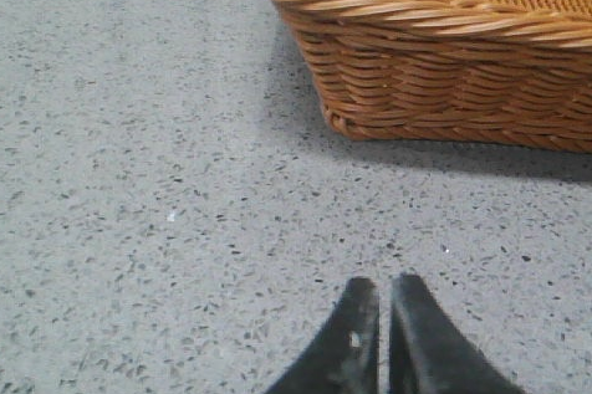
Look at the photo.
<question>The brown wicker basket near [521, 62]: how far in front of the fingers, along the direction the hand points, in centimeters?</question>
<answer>About 10.1 cm, forward only.</answer>
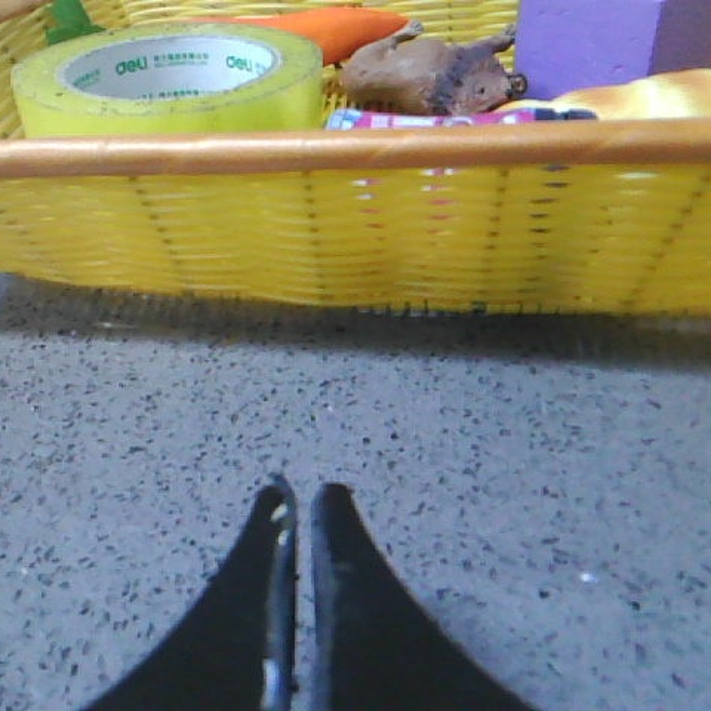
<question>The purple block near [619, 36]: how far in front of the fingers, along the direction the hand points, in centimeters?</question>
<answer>About 21.4 cm, forward only.</answer>
